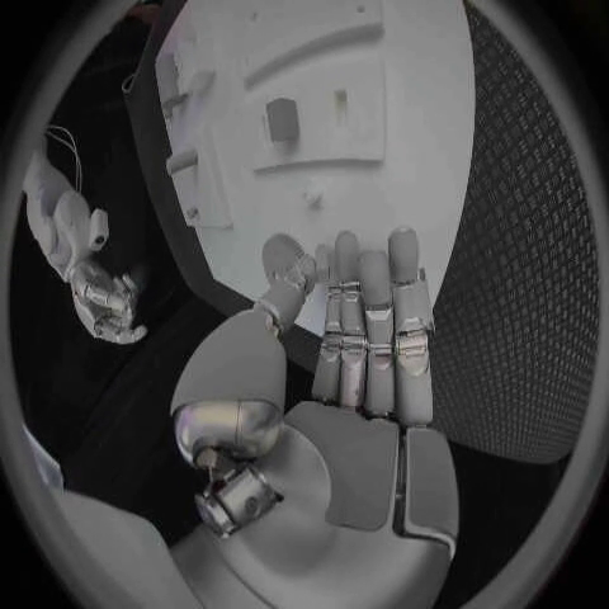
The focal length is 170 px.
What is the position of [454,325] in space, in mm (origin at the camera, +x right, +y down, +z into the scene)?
(123, 14, 114)

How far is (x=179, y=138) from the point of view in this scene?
0.171 meters

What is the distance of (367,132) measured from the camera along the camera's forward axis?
0.250ft

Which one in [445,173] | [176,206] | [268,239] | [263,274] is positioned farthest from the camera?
[176,206]

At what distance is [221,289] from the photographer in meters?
0.375

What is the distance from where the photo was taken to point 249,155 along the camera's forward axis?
0.428 feet

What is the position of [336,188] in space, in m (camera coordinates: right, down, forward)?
(0.022, -0.068, 0.115)

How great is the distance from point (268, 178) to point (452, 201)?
0.475 feet

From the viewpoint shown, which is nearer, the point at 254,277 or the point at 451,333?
the point at 451,333

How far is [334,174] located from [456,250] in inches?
3.73

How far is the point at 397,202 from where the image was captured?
3.84 inches

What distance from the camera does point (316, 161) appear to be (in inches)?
4.37

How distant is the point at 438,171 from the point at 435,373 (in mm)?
156

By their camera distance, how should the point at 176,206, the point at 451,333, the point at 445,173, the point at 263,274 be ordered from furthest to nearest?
the point at 176,206
the point at 263,274
the point at 451,333
the point at 445,173

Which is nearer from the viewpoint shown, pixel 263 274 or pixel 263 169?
pixel 263 169

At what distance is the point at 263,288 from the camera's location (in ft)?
0.815

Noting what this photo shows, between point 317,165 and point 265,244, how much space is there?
8.8cm

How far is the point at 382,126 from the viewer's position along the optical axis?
0.228 feet

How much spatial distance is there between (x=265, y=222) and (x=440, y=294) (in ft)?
0.563

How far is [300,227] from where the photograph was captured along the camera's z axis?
0.153 metres

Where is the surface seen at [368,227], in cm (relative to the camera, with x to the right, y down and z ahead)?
(4.5, -4.5, 11.9)

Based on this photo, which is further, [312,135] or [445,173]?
[312,135]

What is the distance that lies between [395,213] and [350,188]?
0.111ft
